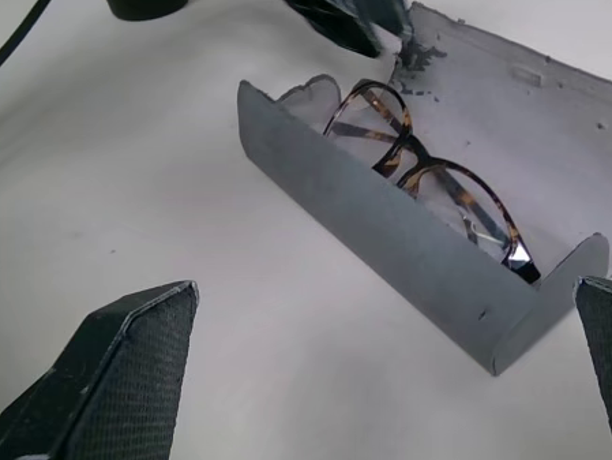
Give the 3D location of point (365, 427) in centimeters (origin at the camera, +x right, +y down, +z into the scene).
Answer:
(1.8, 5.9, 15.7)

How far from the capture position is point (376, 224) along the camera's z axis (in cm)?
19.1

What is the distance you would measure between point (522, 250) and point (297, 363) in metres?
0.090

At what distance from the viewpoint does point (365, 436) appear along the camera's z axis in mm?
155

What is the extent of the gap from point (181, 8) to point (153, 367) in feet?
1.209

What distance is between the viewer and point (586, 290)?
93mm

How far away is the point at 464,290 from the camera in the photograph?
0.163 metres

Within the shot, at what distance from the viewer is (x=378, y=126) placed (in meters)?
0.250

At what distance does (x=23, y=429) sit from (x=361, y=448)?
0.373ft

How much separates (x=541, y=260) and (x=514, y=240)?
1.2 cm

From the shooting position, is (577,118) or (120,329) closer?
(120,329)

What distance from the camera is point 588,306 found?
0.093 meters

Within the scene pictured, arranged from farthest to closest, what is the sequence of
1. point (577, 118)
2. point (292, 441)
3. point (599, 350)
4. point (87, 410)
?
point (577, 118)
point (292, 441)
point (599, 350)
point (87, 410)

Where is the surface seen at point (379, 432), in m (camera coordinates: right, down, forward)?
(0.022, 0.060, 0.156)

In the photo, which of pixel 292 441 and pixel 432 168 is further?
pixel 432 168

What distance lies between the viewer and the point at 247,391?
172 millimetres

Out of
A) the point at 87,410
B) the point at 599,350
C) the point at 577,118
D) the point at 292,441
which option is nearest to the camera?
the point at 87,410

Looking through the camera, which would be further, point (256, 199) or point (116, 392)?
point (256, 199)

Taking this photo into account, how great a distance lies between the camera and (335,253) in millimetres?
214

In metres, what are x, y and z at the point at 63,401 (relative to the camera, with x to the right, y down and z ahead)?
(-0.028, 0.020, 0.061)

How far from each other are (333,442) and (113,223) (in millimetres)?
144

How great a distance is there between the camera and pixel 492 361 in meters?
0.160

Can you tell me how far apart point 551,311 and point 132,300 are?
128 millimetres
